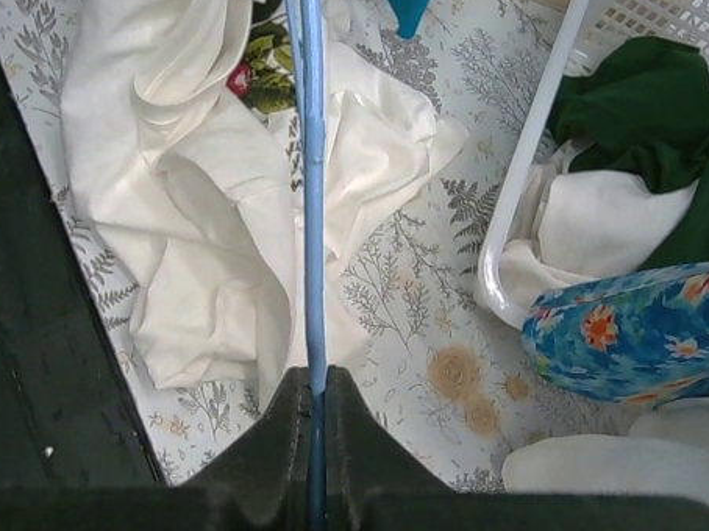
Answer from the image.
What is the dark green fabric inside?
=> The white plastic basket
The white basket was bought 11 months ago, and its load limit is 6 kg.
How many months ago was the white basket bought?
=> The white basket was bought 11 months ago.
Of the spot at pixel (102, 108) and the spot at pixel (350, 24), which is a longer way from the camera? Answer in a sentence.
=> The farther one is the spot at pixel (350, 24).
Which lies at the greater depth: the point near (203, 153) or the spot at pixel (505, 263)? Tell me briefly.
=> The spot at pixel (505, 263).
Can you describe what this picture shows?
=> A gripper with a blue strip down its middle hangs over a plant-patterned surface with crumpled white cloth on it, beside a white basket holding fabric and a blue floral item.
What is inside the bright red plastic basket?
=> The basket is white, not red; it holds fabric.
